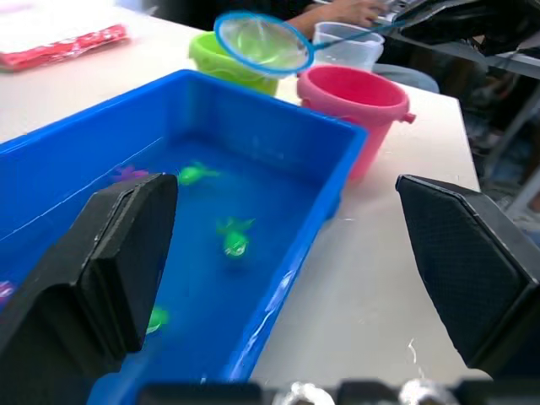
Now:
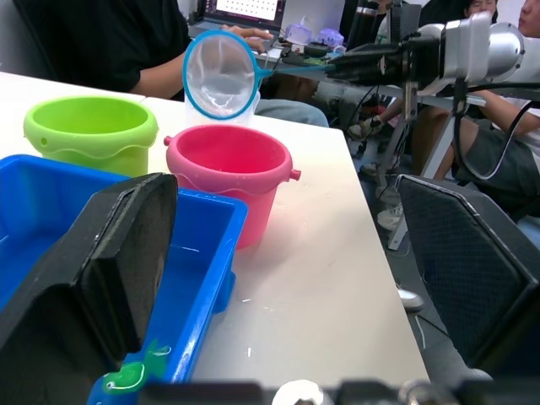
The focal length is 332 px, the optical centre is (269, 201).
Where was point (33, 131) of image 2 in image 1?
[197, 53]
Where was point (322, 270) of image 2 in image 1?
hidden
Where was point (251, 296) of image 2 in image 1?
[352, 217]
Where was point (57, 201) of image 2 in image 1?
[209, 111]
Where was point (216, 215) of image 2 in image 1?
[336, 138]
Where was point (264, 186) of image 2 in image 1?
[380, 120]
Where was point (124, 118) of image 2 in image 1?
hidden
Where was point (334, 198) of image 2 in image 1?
[441, 156]
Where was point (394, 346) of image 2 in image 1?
hidden
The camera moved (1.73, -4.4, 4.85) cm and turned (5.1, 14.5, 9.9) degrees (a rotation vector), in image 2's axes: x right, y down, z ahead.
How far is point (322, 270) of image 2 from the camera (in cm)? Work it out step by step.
Match in image 1: hidden, so can't triangulate
Estimated depth ≈ 32.2 cm
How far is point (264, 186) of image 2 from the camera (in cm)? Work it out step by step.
Match in image 1: (380, 120)
Lens distortion: small
With the camera's turn undone = (380, 120) rotated by (-5.1, -14.5, -9.9) degrees = (279, 144)
Disparity in y = 144 - 186 = -42 px
Pixels from centre = 144 - 201 = -57 px
Depth = (focal length · move down - pixels from centre · move ahead) / disparity = (332 · (-4.4) - (-57) · 4.85) / (-42) = (-1460.8 - (-276.45)) / (-42) = -1184.35 / (-42) = 28.2 cm
